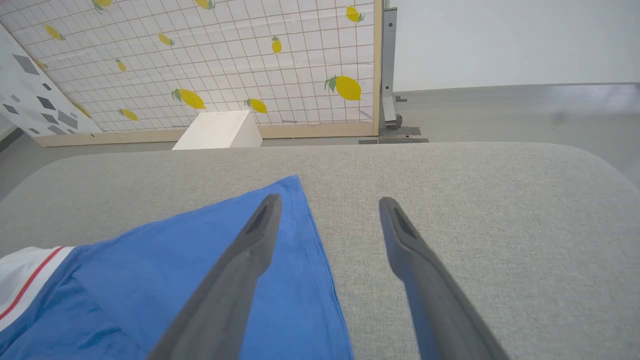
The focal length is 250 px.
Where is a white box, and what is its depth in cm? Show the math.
Location: (225, 129)
Endpoints: (185, 131), (257, 128)
Apparent size = sqrt((257 - 185)^2 + (131 - 128)^2) = 72 px
Real size: about 26.2 cm
Distance = focal length * real size / apparent size = 250 * 26.2 / 72 = 91.0 cm
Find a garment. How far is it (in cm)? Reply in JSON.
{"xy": [114, 294], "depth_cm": 24.4}
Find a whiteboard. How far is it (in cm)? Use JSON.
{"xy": [474, 43], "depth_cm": 82.0}
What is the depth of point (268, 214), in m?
0.094
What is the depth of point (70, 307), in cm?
25.2
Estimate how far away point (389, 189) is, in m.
0.316
